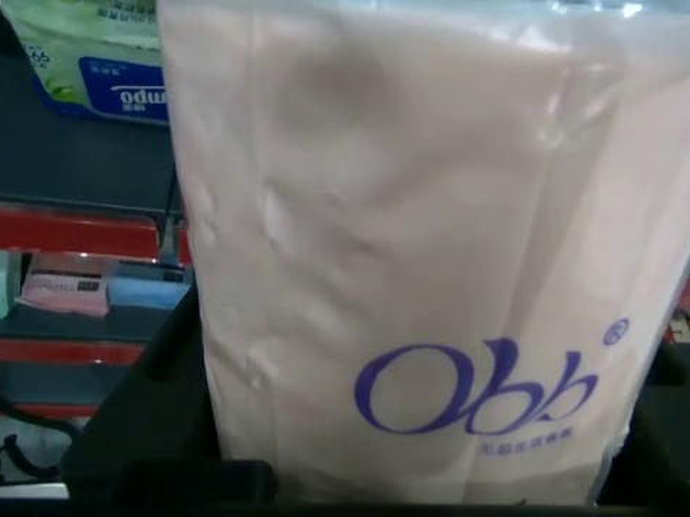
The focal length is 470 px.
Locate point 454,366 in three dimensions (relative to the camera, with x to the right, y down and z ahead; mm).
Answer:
(15, 15, 66)

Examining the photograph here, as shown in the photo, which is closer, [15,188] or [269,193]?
[269,193]

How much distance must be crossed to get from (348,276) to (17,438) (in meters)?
1.222

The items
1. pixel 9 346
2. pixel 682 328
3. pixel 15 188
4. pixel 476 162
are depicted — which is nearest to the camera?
pixel 476 162

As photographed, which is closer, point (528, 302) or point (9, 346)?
point (528, 302)

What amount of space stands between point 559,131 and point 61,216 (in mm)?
388

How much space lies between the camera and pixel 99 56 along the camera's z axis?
0.326 m

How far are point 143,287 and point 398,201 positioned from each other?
0.740 m

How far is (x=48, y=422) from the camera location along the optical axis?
3.325ft

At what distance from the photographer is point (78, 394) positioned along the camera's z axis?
101.6 cm

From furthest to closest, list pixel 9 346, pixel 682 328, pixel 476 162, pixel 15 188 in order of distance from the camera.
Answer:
pixel 682 328, pixel 9 346, pixel 15 188, pixel 476 162

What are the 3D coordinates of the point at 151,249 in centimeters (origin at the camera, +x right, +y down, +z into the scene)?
(-15.3, -0.7, 37.9)

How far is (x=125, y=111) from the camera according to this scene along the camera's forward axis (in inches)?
14.74

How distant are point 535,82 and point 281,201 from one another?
0.033m

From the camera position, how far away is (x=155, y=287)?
73.1 centimetres

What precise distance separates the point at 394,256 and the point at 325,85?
0.022 meters

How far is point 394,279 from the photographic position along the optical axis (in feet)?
0.204

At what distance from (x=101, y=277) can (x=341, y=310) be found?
0.749 meters

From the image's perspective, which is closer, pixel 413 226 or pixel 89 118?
pixel 413 226

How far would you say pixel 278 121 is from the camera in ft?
0.187

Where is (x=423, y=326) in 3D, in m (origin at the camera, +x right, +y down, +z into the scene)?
(0.011, 0.009, 0.064)

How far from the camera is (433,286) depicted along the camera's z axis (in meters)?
0.062

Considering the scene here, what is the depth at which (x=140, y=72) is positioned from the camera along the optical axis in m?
0.338
